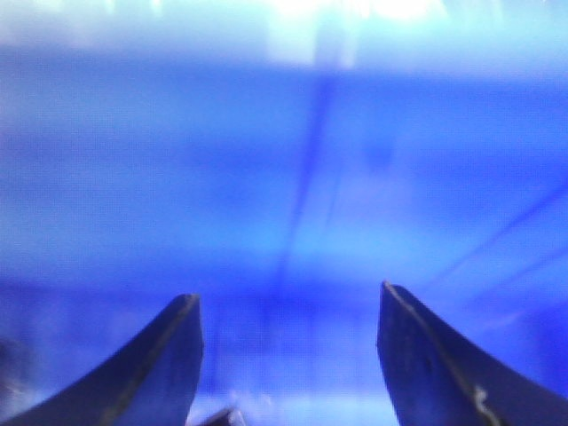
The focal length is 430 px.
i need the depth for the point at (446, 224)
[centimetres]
Approximately 15.2 cm.

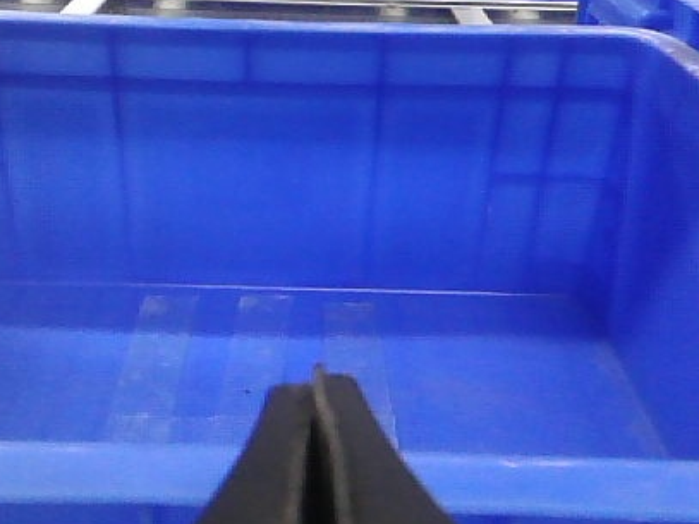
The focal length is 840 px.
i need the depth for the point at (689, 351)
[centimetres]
Approximately 36.9 cm.

